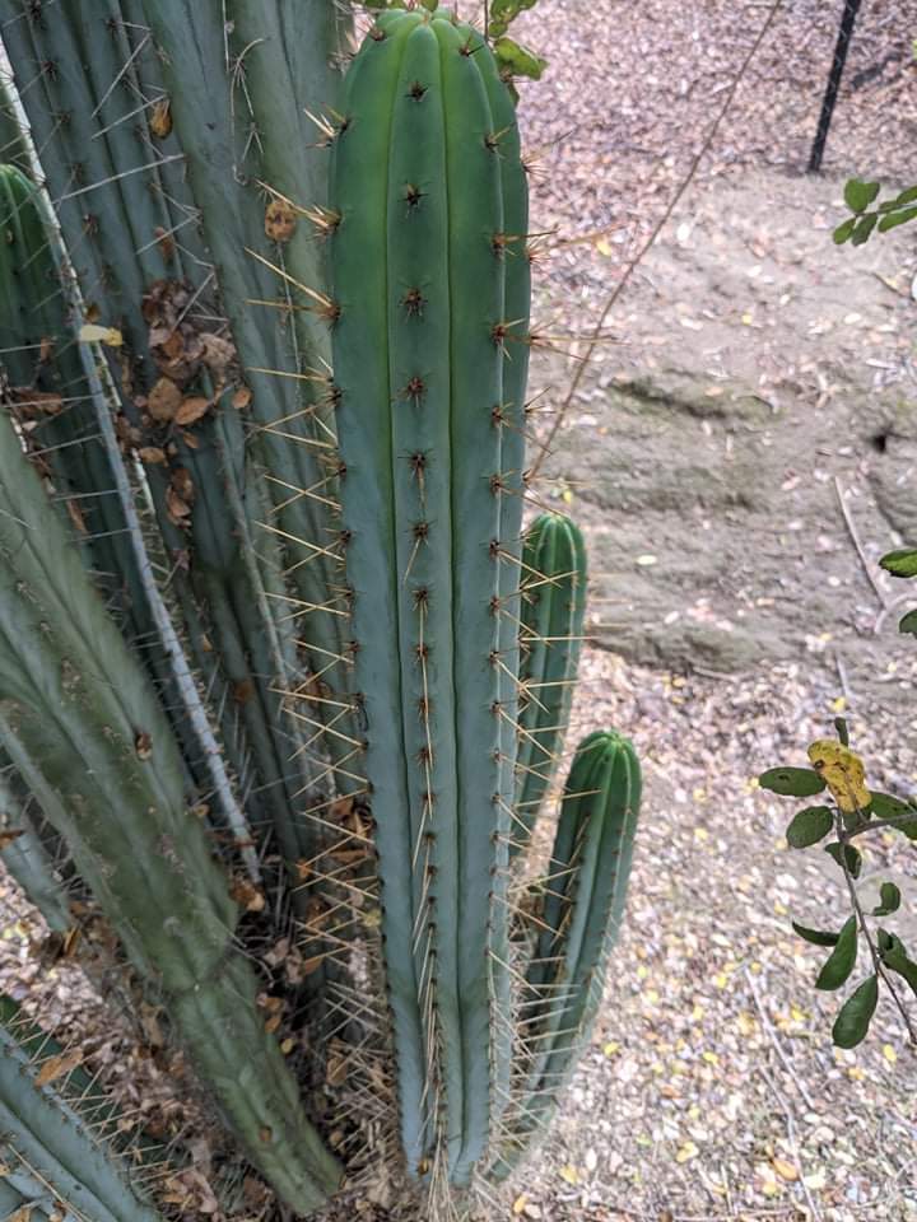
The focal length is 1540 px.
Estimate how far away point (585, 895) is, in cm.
128.5
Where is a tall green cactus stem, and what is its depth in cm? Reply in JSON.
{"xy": [573, 929], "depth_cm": 130.4}
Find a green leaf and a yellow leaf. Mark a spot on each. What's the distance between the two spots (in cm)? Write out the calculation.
Green leaf: at (856, 1013), depth ≈ 83.0 cm
Yellow leaf: at (841, 774), depth ≈ 82.6 cm
Difference in the image plane ≈ 13.0 cm
Depth difference = 83.0 - 82.6 = 0.4 cm
Total distance = √(difference in the image plane² + depth difference²) = √(13.0² + 0.4²) = 13.0 cm
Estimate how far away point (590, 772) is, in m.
1.250
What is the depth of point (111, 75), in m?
0.964
